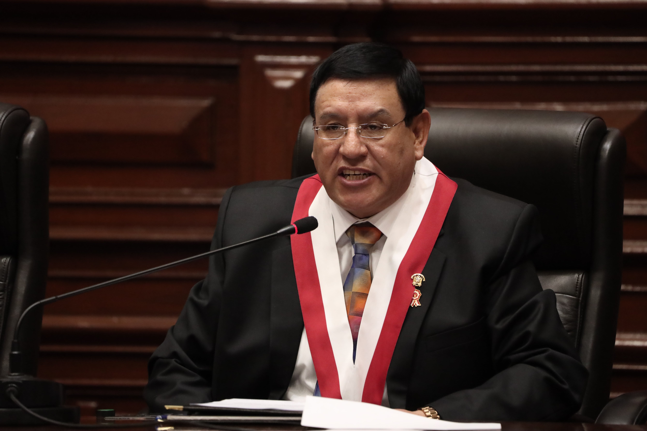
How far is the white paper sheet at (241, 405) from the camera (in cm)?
881.9
